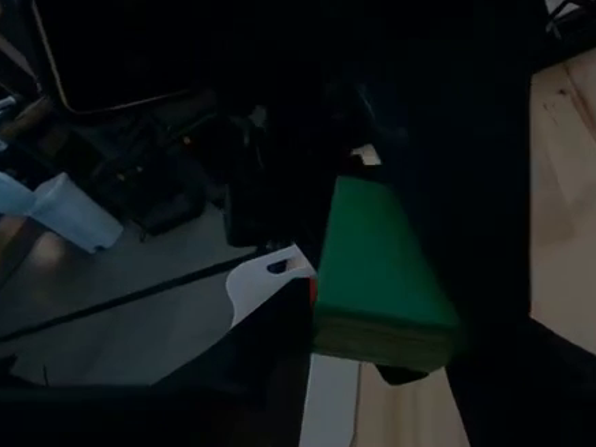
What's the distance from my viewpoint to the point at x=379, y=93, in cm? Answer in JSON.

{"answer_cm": 7.9}

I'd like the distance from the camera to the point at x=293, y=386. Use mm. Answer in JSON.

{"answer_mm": 77}

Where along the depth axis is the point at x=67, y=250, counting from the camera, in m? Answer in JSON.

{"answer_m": 4.202}

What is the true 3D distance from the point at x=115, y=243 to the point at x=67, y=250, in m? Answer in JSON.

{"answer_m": 0.833}

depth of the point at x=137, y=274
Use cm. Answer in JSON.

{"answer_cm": 304.4}

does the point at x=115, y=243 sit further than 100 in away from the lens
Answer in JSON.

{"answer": true}

